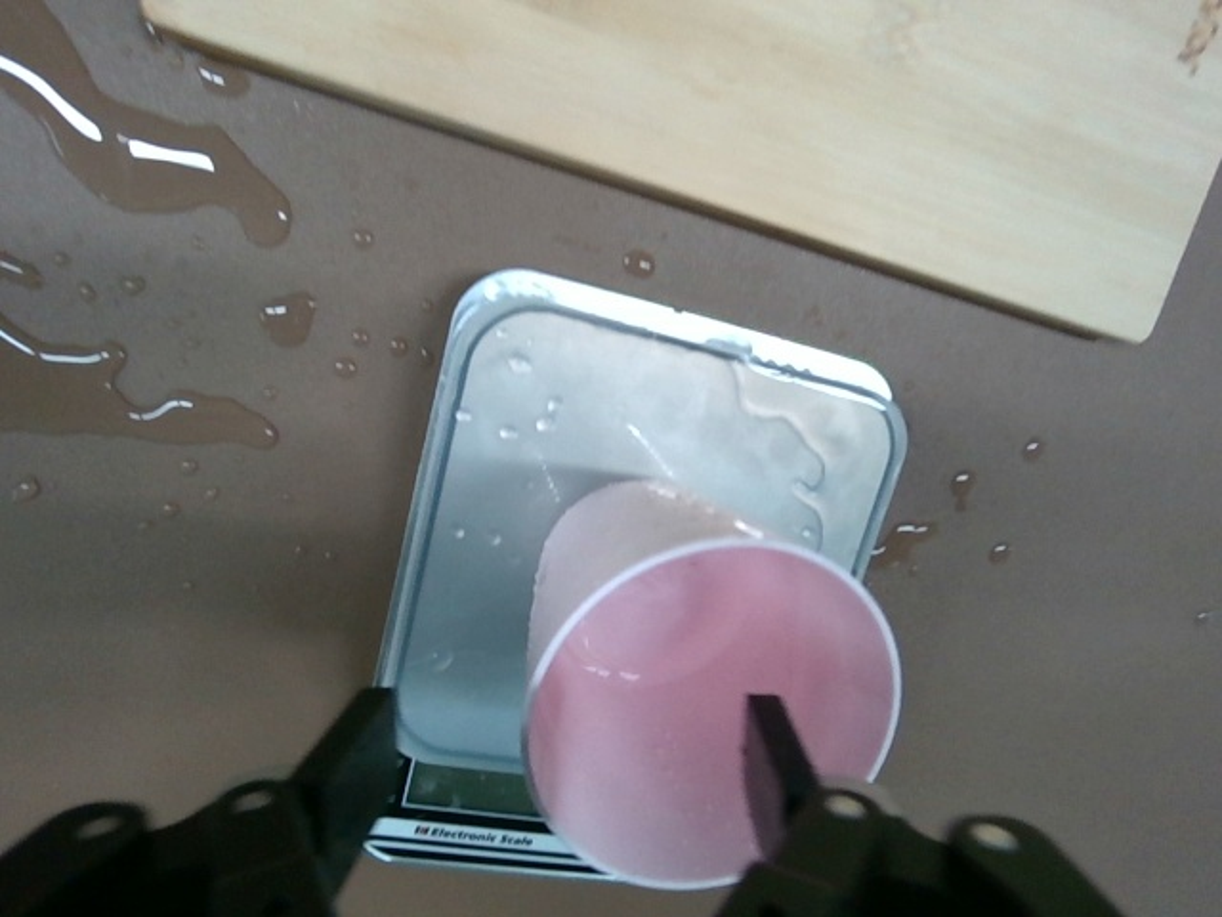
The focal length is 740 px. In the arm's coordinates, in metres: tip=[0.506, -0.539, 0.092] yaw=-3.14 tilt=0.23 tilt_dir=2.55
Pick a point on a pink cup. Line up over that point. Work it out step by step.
Pink cup: pixel (673, 612)
Where the gripper would land: (569, 741)
Offset right in the image ≈ 0.040 m
Offset up in the image ≈ 0.002 m
Image right, in the arm's axes = (cos(yaw), sin(yaw)) = (cos(-3.14), sin(-3.14)) = (-1.000, -0.002)
Image up, in the arm's axes = (-sin(yaw), cos(yaw)) = (0.002, -1.000)
Move = offset right × image right + offset up × image up = 0.040 × (-1.000, -0.002) + 0.002 × (0.002, -1.000) = (-0.040, -0.002) m
New position = tip + move = (0.506, -0.539) + (-0.040, -0.002) = (0.466, -0.541) m
Length of the move = √((-0.040)² + (-0.002)²) = 0.040 m
Already lined up (within 0.02 m)? 0.040 ≥ 0.02, so no
